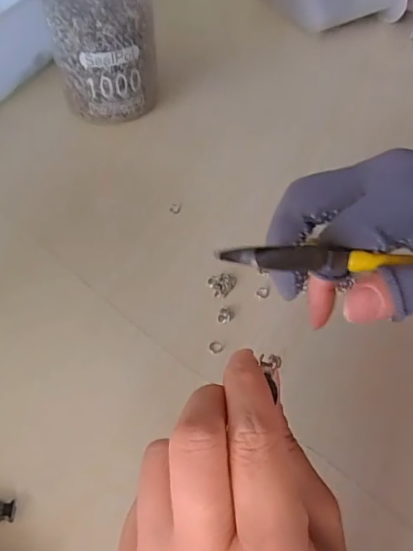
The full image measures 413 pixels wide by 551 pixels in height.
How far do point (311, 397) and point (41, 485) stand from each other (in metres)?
0.162

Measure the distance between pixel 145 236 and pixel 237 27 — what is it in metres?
0.502

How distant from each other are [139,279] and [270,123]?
0.740 feet

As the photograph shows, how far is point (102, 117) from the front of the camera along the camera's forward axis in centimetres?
44.4

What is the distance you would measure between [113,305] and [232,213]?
11.9 cm

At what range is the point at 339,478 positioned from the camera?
0.263 m

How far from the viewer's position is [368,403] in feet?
0.939

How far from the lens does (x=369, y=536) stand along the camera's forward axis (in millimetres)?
250

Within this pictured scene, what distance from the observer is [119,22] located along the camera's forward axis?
389mm

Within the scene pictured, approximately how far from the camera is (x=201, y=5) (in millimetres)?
731

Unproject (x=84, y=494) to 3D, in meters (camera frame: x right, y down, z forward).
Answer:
(-0.067, 0.120, 0.256)

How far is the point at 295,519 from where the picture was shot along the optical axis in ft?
0.441

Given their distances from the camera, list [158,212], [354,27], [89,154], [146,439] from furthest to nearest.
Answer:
[354,27]
[89,154]
[158,212]
[146,439]

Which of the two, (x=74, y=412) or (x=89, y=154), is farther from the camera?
(x=89, y=154)

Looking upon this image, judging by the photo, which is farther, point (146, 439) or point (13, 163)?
point (13, 163)

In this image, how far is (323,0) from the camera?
49.4cm

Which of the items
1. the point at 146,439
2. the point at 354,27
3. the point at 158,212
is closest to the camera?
the point at 146,439

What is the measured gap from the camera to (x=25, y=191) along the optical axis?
0.398m

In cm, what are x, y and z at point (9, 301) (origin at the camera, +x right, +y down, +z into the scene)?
(-14.0, 1.9, 33.8)

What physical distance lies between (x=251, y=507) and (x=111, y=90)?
1.243 ft

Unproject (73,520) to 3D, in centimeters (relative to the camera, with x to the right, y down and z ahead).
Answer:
(-7.2, 13.1, 25.0)

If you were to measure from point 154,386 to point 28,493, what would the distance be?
0.092 metres
